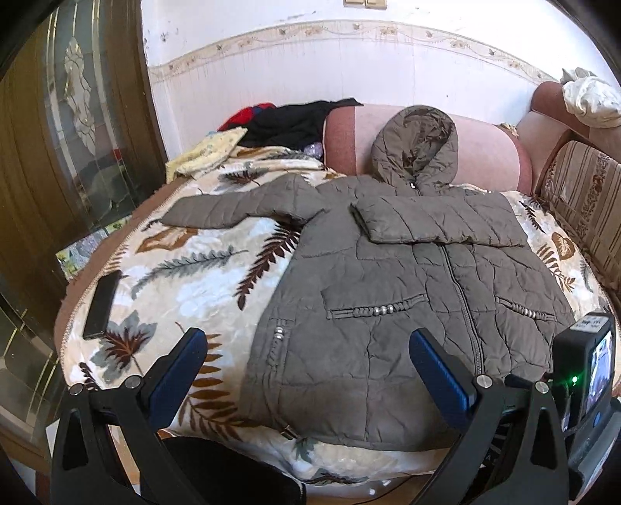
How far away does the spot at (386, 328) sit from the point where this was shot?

About 26.9 cm from the camera.

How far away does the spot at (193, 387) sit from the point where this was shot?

About 24.2 cm from the camera.

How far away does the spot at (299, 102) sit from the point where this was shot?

About 85.1 cm from the camera.

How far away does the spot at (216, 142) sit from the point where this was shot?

About 78.2 cm from the camera.

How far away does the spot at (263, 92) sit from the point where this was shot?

About 83.4 cm from the camera.

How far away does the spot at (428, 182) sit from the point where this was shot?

About 54.2 cm from the camera.

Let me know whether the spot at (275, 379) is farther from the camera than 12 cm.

yep

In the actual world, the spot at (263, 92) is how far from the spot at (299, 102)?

It's about 16.9 cm.

